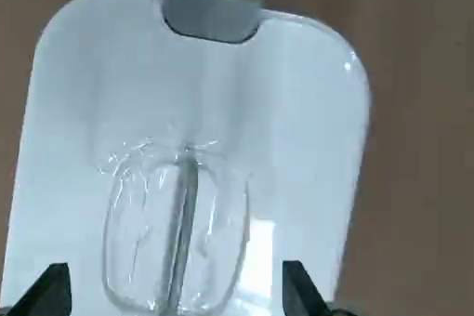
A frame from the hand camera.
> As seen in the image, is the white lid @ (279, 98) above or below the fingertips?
Above.
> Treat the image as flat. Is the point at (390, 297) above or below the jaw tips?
Below.
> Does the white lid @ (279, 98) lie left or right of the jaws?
Right.
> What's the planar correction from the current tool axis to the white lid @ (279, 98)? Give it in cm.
Right 6 cm, then up 7 cm.
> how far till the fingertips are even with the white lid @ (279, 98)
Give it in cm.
10 cm.
